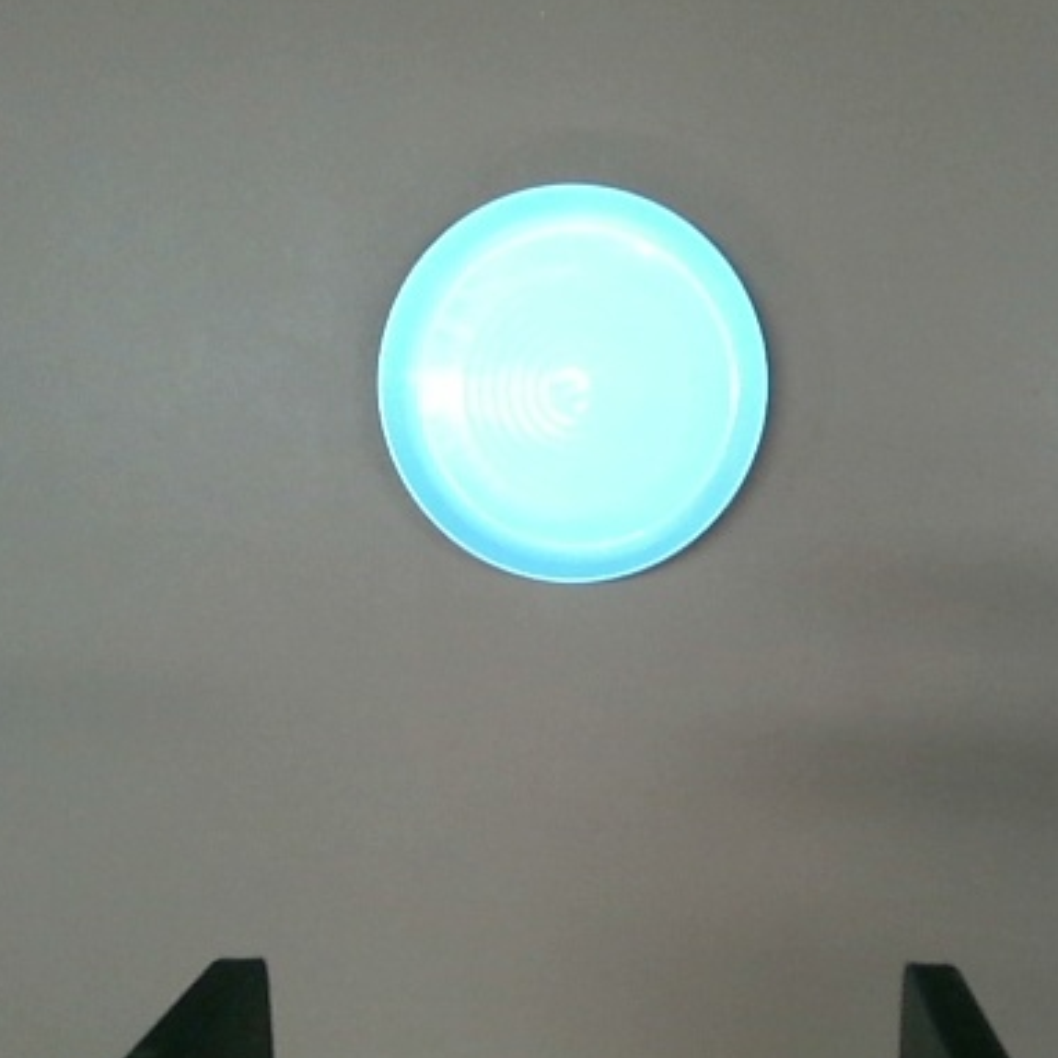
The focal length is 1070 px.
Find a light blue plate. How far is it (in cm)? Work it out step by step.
Pixel: (573, 352)
Endpoints: (573, 186), (573, 581)
Span in pixels = 581 − 186 = 395 px
Actual span ≈ 18.6 cm
Depth = focal length × actual span / span in pixels = 1070 × 18.6 / 395 = 50.4 cm
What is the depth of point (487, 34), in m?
0.50
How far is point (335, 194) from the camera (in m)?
0.52
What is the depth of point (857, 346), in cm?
51.5
